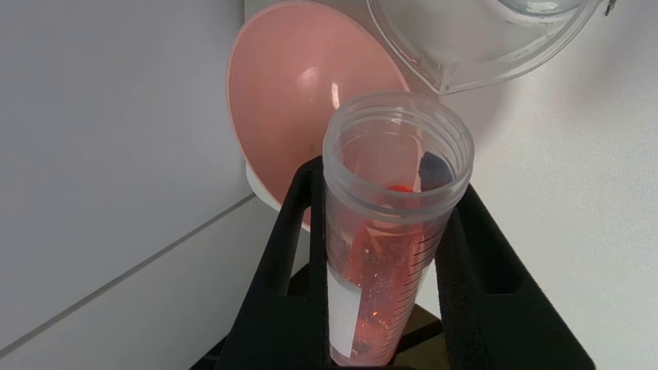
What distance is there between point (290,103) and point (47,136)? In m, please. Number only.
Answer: 0.157
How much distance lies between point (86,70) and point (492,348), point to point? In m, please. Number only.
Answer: 0.281
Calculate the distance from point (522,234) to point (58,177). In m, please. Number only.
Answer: 0.317
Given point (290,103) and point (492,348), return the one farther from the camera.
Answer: point (290,103)
